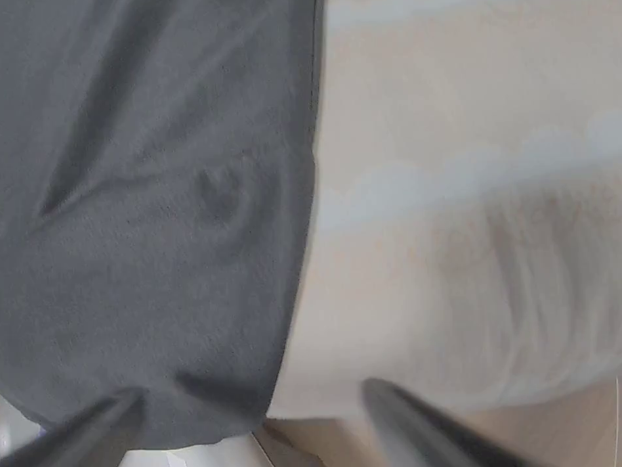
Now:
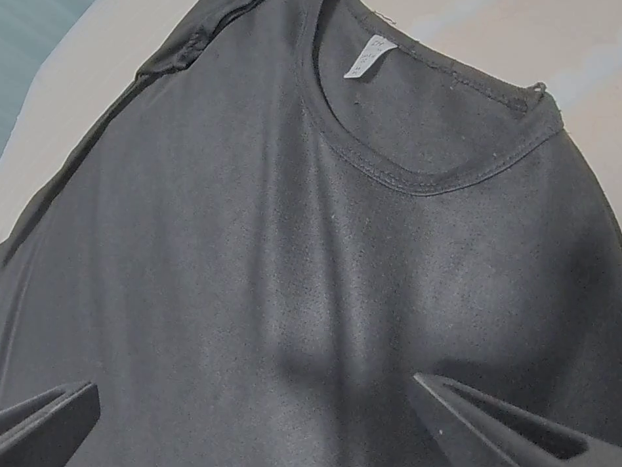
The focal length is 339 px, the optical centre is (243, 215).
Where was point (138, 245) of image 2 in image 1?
[11, 18]
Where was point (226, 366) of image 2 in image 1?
[30, 81]
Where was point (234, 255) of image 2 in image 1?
[69, 11]
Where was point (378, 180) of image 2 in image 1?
out of view
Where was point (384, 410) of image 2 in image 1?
[111, 92]
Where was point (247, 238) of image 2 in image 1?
out of view
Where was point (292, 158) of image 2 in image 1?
out of view
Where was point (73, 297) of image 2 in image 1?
out of view
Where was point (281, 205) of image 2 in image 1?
out of view
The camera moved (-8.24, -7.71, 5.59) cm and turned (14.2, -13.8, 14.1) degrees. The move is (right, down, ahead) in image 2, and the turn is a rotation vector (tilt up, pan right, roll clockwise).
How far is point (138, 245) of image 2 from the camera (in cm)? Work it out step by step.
In image 1: (11, 18)
Lens distortion: too large to triangulate
Estimated depth ~ 23.9 cm
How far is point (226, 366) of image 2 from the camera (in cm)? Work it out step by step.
In image 1: (30, 81)
Lens distortion: too large to triangulate
Estimated depth ~ 15.7 cm
